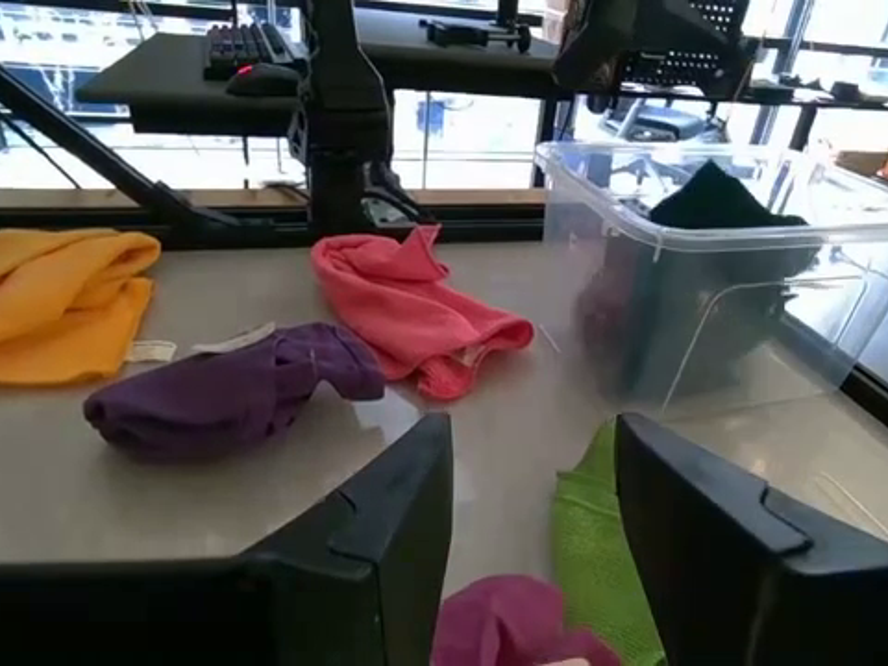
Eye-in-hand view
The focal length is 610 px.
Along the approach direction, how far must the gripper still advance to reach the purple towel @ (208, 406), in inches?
around 7.2 inches
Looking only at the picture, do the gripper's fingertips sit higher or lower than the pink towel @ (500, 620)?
higher
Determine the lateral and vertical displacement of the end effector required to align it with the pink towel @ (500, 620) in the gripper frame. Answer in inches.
0.2 inches to the left, 4.7 inches down
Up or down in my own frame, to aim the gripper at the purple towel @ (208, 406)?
down
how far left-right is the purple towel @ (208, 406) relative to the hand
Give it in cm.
15.4 centimeters to the left
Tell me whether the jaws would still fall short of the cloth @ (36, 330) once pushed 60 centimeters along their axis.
nope
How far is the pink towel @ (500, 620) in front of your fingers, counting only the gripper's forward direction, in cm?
around 7.5 centimeters
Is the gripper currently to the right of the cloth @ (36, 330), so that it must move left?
yep
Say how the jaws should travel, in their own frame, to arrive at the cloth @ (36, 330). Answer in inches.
12.1 inches to the left, 3.1 inches down, 10.8 inches forward
